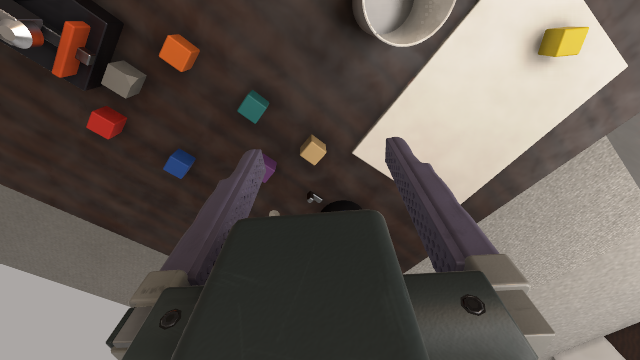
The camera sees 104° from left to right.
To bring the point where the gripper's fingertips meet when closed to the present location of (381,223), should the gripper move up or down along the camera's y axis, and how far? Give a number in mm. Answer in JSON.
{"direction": "down", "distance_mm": 25}

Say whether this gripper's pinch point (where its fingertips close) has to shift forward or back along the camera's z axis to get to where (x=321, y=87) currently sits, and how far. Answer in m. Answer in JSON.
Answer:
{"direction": "forward", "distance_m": 0.168}

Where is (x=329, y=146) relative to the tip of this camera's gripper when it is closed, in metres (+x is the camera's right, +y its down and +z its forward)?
(0.012, -0.034, 0.213)

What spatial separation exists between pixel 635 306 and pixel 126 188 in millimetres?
3404

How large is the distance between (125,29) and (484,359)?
414mm

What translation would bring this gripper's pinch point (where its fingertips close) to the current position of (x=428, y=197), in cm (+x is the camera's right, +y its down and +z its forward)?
(4.2, 2.4, -6.4)

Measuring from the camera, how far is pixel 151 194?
416 mm

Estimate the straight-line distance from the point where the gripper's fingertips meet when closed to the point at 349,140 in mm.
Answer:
217

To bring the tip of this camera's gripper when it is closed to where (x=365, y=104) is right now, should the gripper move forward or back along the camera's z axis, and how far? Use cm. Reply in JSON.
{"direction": "forward", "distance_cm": 18.1}

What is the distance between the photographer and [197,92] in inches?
13.15

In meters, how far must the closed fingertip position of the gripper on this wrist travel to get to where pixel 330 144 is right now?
0.215

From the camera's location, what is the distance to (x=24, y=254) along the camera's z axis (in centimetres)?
150.7

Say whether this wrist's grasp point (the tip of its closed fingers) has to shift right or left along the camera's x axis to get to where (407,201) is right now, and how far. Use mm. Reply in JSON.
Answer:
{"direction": "right", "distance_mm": 39}

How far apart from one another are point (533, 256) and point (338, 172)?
192.9 cm

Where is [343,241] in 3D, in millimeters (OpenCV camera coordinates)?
(4, 11, 43)

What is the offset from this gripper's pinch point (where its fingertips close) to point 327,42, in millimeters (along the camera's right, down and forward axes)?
(7, -151, 140)

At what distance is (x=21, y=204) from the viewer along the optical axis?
1.318 meters

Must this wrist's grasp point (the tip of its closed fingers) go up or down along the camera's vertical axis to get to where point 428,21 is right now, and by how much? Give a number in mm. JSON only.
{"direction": "up", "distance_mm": 135}

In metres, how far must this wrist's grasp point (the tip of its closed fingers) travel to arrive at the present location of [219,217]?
0.083

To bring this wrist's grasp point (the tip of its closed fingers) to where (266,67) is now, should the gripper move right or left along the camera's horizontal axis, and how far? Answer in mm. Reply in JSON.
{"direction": "left", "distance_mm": 70}
